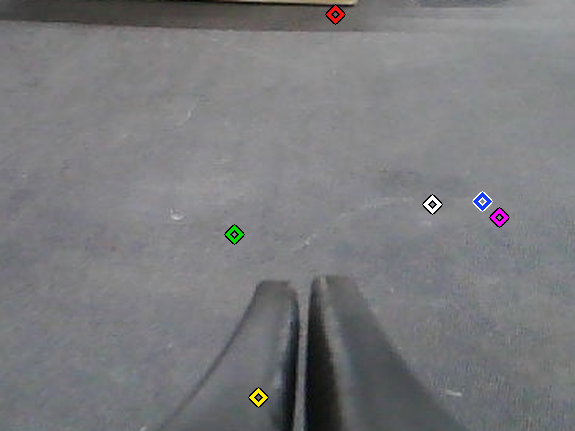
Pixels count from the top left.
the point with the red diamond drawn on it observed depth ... 936 millimetres
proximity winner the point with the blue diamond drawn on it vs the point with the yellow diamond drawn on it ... the point with the yellow diamond drawn on it
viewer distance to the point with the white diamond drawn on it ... 515 millimetres
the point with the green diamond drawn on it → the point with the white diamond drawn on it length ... 133 millimetres
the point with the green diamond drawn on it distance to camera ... 479 millimetres
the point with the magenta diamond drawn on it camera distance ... 499 millimetres
